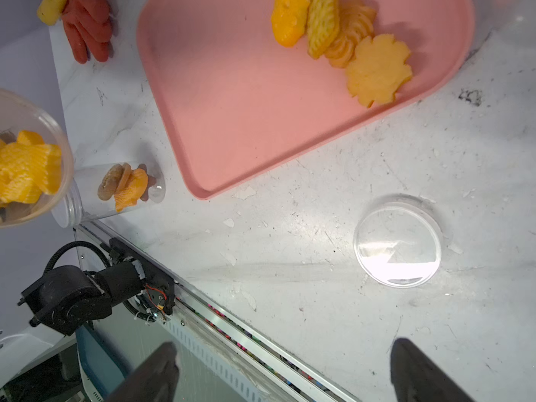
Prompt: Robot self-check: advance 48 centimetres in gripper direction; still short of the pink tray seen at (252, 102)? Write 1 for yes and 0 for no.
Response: 0

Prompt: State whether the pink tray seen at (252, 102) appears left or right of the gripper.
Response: Going by the photo, left.

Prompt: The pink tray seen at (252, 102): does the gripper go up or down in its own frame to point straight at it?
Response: It's up.

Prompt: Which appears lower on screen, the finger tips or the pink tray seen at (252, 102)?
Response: The finger tips are lower in the shot.

